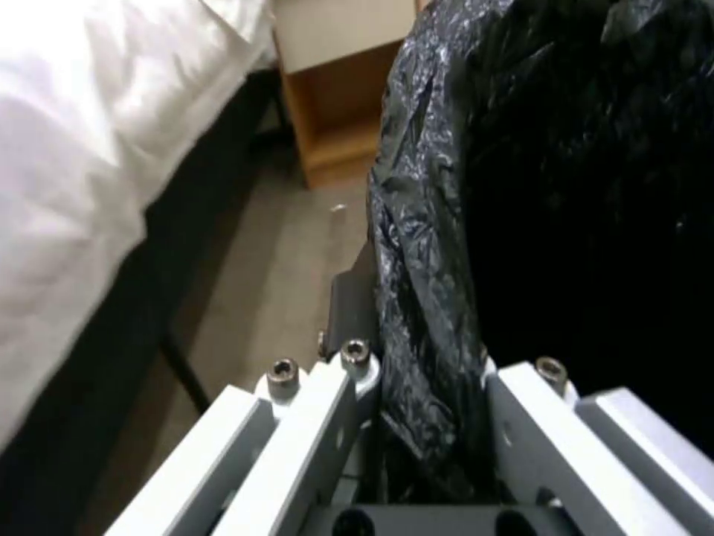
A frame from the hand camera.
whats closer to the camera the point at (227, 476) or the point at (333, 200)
The point at (227, 476).
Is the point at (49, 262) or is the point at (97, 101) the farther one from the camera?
The point at (97, 101).
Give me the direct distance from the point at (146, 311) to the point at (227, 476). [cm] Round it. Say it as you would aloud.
Fifty-six centimetres.
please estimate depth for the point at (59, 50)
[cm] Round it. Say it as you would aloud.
Thirty-nine centimetres.
